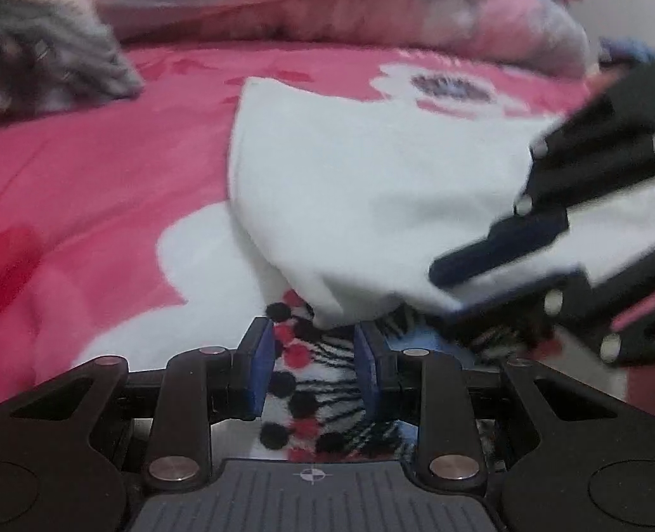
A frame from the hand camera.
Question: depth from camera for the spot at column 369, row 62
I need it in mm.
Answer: Maybe 651 mm.

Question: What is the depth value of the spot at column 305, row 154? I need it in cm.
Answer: The spot at column 305, row 154 sits about 26.7 cm away.

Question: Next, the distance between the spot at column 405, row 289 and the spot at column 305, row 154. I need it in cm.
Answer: Just about 12.3 cm.

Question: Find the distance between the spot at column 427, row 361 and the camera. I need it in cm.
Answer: 10.5 cm, roughly.

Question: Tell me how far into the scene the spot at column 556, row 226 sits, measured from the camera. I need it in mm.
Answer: Close to 157 mm.

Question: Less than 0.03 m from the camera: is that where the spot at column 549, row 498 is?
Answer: no

